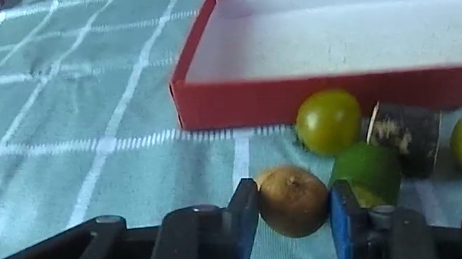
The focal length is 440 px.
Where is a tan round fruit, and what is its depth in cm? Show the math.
Pixel: (293, 197)
Opposite edges: (291, 165), (291, 237)
Span in pixels = 237 − 165 = 72 px
True span ≈ 2.5 cm
Distance = focal length × true span ÷ span in pixels = 440 × 2.5 ÷ 72 = 15.3 cm
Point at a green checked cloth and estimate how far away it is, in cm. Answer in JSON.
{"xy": [43, 125], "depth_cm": 28.3}
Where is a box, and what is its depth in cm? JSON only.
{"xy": [438, 37], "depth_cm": 34.5}
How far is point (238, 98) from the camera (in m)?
0.250
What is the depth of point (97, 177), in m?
0.233
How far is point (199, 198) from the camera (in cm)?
21.4
